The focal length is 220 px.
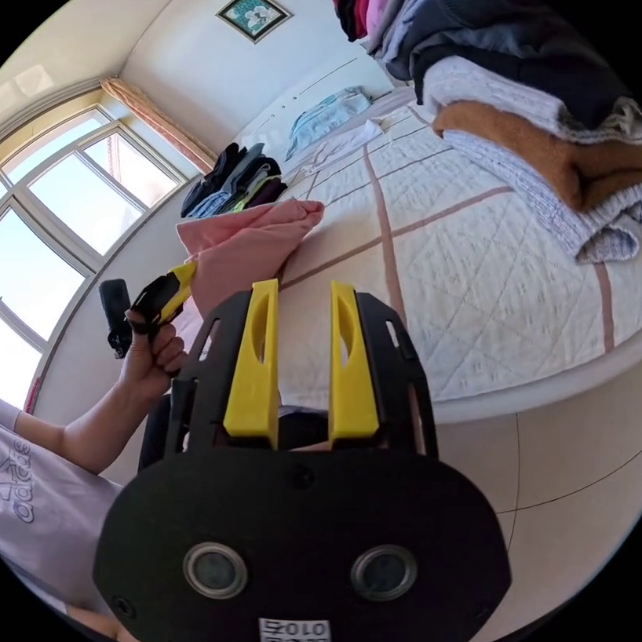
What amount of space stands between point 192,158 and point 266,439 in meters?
2.432

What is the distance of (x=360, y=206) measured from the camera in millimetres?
305

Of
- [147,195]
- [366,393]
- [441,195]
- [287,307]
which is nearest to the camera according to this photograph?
[366,393]

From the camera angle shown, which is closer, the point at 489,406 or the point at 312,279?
the point at 489,406

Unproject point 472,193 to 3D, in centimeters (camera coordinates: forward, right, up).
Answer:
(18.0, 16.4, 13.3)

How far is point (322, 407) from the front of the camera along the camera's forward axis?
242 mm

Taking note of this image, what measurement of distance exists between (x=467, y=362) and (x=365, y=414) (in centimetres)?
13.3

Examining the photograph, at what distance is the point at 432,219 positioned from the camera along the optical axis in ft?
0.659

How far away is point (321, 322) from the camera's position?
24.1 centimetres

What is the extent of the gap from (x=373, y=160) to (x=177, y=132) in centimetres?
220.9

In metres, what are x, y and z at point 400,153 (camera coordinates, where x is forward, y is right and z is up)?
(0.343, 0.163, 0.325)

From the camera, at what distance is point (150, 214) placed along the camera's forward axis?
1.275 metres

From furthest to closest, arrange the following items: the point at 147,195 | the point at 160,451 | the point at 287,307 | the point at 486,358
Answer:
the point at 147,195 > the point at 160,451 > the point at 287,307 > the point at 486,358

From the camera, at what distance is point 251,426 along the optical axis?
6.0cm

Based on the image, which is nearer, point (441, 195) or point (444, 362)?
point (444, 362)

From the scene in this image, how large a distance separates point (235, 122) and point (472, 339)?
253.1 centimetres

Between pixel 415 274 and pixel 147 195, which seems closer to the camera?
pixel 415 274

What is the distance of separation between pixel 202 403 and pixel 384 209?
0.949ft

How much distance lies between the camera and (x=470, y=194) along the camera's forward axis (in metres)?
0.181

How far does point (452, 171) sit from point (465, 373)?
25.4 cm

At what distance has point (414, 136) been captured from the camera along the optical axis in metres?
0.356

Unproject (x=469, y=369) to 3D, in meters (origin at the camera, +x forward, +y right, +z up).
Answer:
(0.152, 0.119, -0.039)

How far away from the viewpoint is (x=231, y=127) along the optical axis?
5.025 ft
